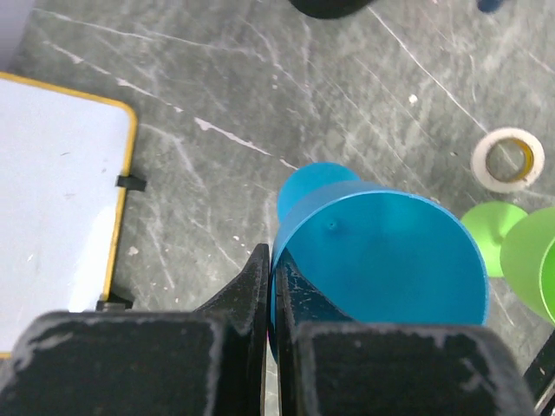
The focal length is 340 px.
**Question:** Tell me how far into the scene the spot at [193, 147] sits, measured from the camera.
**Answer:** 39.5 cm

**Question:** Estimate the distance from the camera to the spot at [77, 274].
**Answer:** 38.3 cm

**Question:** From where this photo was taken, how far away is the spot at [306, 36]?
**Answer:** 36.3 cm

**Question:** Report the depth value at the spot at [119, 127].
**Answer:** 37.9 cm

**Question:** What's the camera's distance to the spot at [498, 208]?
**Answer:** 32.8 cm

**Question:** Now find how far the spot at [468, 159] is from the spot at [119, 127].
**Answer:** 37.2 cm

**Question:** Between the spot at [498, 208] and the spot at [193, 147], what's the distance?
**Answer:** 32.8 cm

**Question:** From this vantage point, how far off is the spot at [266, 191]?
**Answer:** 37.9 cm

